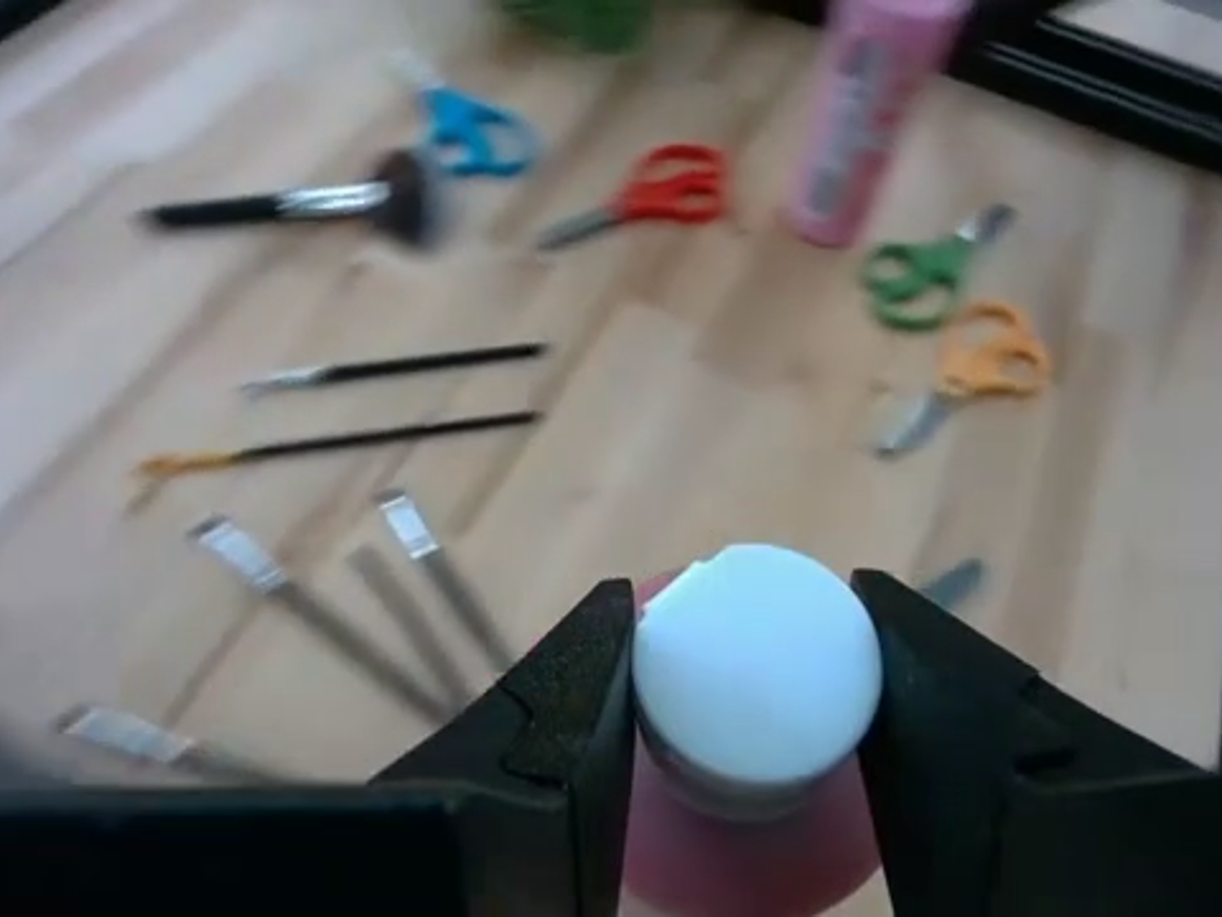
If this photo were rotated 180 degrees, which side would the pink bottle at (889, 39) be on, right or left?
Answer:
left
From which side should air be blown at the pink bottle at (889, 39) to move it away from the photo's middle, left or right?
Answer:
left
